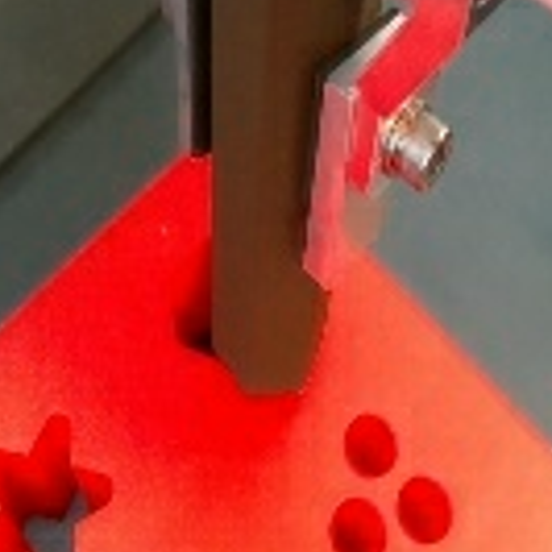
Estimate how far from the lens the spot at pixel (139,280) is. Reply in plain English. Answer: The estimated depth of the spot at pixel (139,280) from the camera is 20.7 cm.
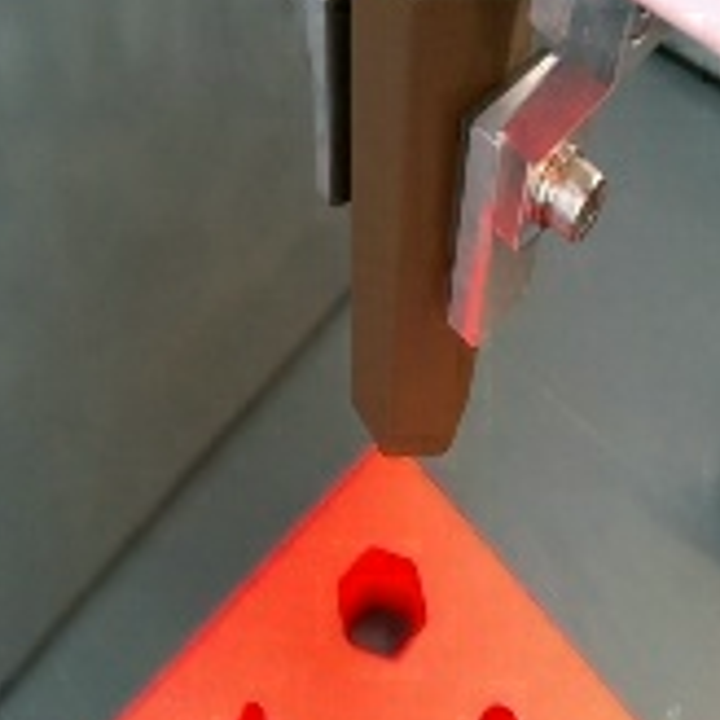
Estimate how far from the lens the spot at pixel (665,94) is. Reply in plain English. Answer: The estimated depth of the spot at pixel (665,94) from the camera is 48.9 cm.
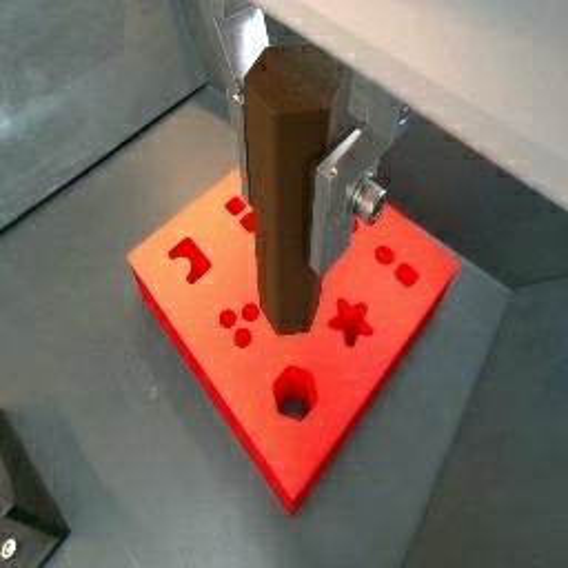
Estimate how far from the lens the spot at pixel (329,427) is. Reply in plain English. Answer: The estimated depth of the spot at pixel (329,427) from the camera is 26.1 cm.
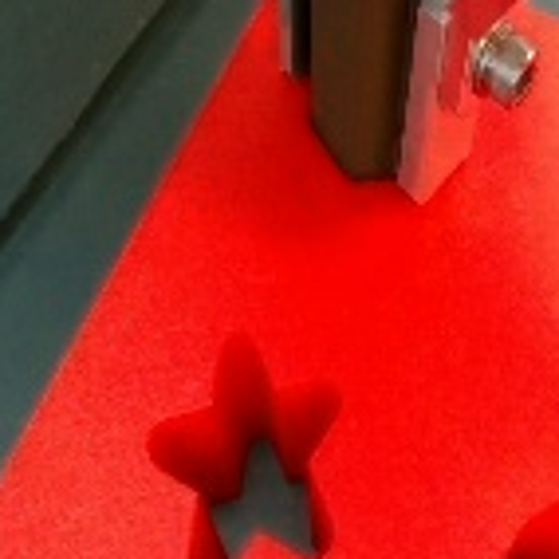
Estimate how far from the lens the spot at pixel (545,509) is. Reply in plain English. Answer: The estimated depth of the spot at pixel (545,509) from the camera is 11.4 cm.
